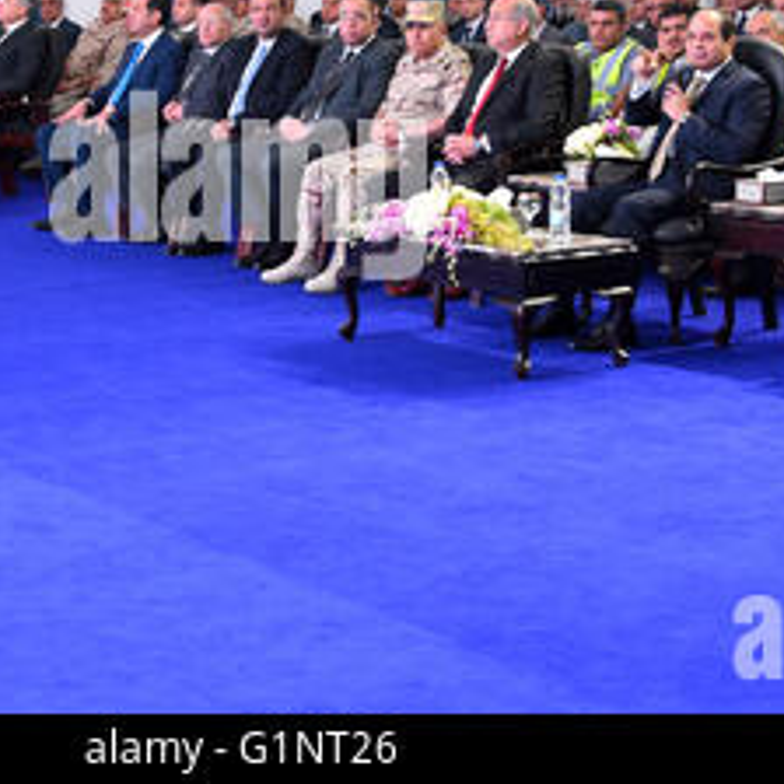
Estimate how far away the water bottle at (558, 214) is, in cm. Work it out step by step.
Edges: (560, 175), (560, 243)
Physical size ≈ 23.7 cm
Apparent size = 243 − 175 = 68 px
Focal length ≈ 1860 px
Depth = focal length × physical size ÷ apparent size = 1860 × 23.7 ÷ 68 = 648.3 cm
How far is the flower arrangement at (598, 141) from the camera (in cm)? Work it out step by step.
Edges: (565, 138), (643, 138)
Physical size ≈ 30.6 cm
Apparent size = 643 − 565 = 78 px
Depth = focal length × physical size ÷ apparent size = 1860 × 30.6 ÷ 78 = 729.7 cm
